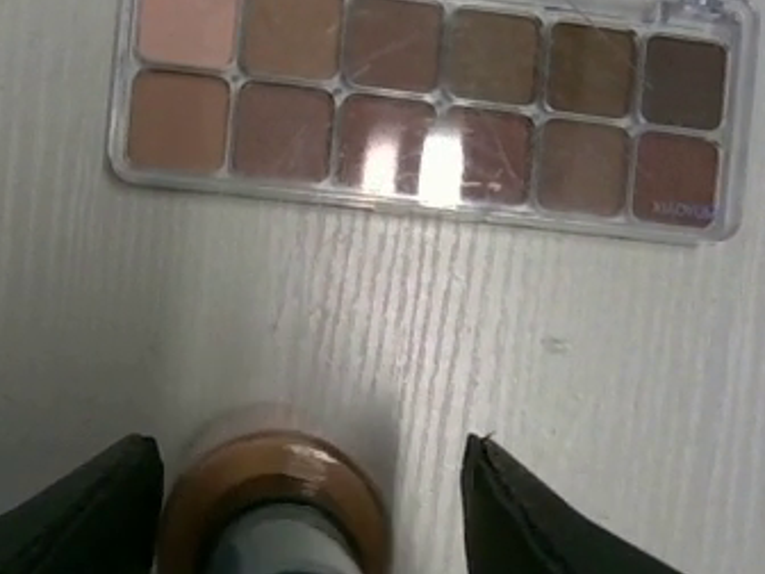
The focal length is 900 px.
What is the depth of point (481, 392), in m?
0.19
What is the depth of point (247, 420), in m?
0.18
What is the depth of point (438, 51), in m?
0.18
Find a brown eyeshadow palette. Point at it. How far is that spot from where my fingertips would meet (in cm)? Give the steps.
Where the fingertips would meet: pixel (308, 459), depth ≈ 14.9 cm
Brown eyeshadow palette: pixel (308, 67), depth ≈ 18.2 cm
Ahead = object depth - fingertip depth = 18.2 - 14.9 = 3.3 cm
Right of the fingertips ≈ -0.1 cm
Down from the fingertips ≈ -7.6 cm
Total distance = √(ahead² + right² + down²) = √(3.3² + (-0.1)² + (-7.6)²) = 8.3 cm
